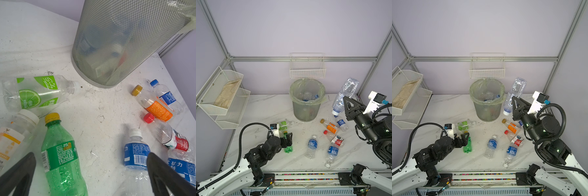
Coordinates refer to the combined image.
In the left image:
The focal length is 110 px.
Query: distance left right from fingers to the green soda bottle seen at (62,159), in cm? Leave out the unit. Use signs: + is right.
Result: -4.7
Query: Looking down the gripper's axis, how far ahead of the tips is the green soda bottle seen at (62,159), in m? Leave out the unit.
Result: 0.058
